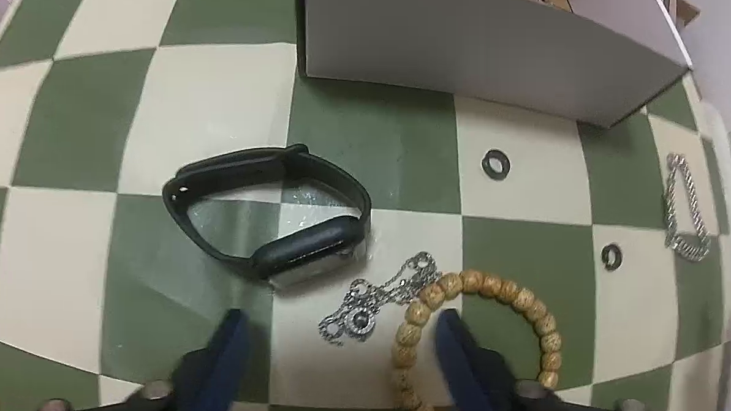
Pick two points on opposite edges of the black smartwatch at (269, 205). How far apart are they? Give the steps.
Actual size: about 5.2 cm
Endpoints: (229, 268), (306, 147)
Apparent size = sqrt((306 - 229)^2 + (268 - 147)^2) = 143 px
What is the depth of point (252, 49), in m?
0.17
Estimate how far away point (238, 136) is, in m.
0.16
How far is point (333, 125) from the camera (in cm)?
16.2
